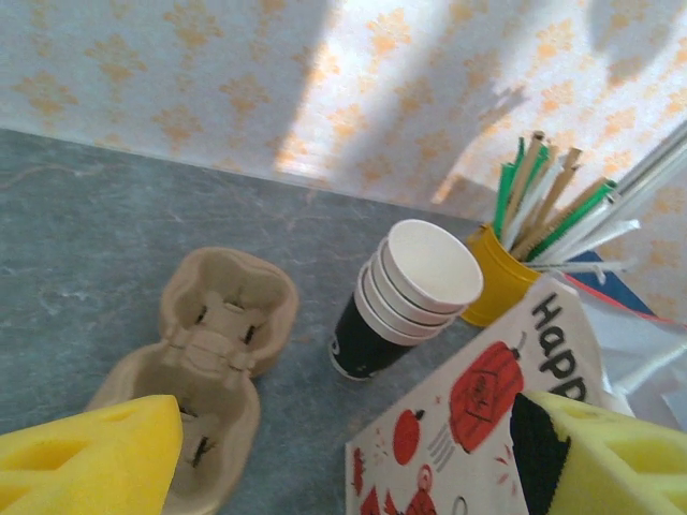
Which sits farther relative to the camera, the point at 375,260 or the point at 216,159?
the point at 216,159

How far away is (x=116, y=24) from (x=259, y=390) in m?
0.402

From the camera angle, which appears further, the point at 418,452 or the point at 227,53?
the point at 227,53

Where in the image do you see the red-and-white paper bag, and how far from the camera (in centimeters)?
[488, 413], 21.4 centimeters

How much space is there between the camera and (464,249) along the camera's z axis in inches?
14.43

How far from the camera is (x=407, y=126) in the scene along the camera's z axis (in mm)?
603

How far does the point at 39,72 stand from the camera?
45.7cm

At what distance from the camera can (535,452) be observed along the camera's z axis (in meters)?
0.081

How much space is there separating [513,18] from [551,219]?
25.1cm

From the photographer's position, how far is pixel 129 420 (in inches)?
3.08

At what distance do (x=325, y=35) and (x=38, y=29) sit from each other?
11.78 inches

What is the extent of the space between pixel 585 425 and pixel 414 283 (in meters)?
0.240

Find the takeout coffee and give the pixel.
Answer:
(413,288)

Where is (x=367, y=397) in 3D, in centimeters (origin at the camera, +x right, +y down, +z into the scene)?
(2.9, 13.9, 42.3)

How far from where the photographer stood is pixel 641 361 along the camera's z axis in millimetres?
163

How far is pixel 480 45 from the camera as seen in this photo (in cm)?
53.2

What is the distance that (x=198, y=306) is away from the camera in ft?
1.205

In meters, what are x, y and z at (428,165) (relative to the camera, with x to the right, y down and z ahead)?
(0.143, -0.147, 0.667)

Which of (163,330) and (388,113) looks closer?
(163,330)

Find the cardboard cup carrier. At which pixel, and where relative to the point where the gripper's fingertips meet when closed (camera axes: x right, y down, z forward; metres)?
(209, 349), offset (-0.097, 0.033, 0.220)
